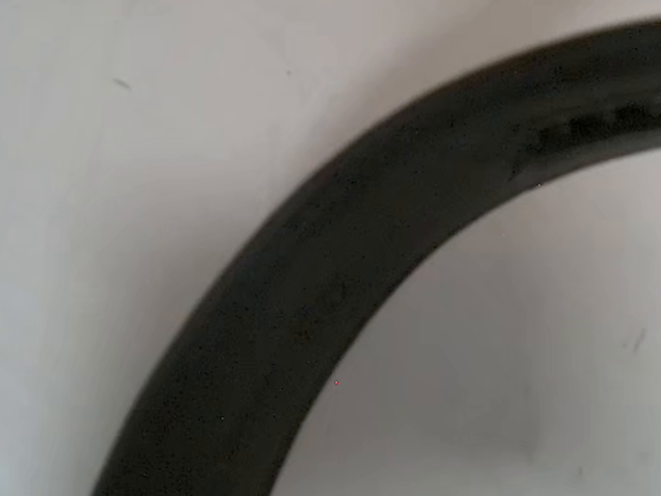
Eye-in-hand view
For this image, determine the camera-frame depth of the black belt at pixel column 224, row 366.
0.100m

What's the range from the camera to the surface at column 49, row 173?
0.099m

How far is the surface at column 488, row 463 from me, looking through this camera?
0.112m

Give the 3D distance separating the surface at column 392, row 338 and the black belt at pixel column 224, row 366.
0.028m

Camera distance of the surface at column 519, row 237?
0.113m

